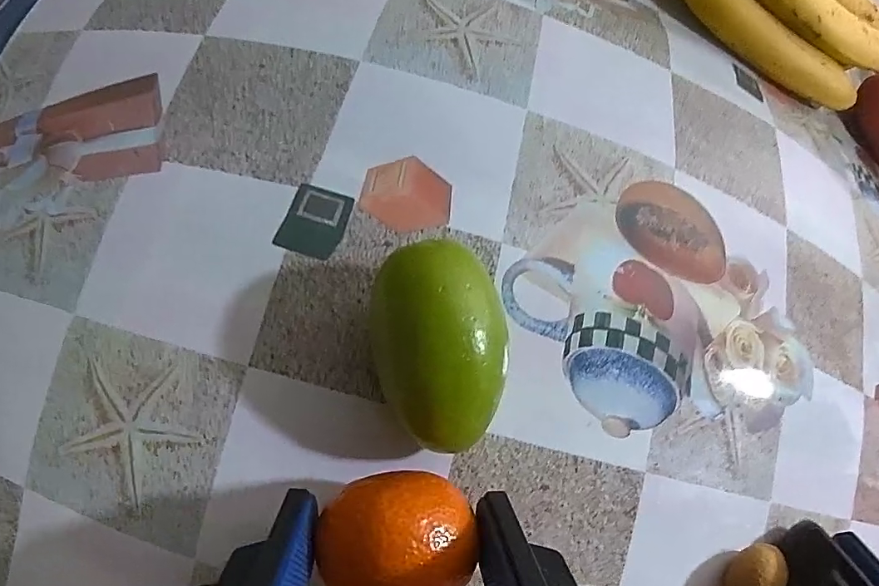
distance from camera to the green fruit at (x=434, y=313) - 12.0 cm
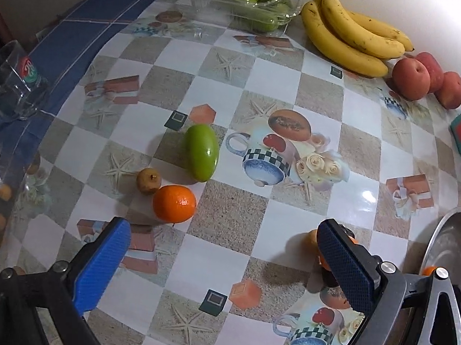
distance from camera to the green fruit at (x=200, y=139) - 20.9 cm
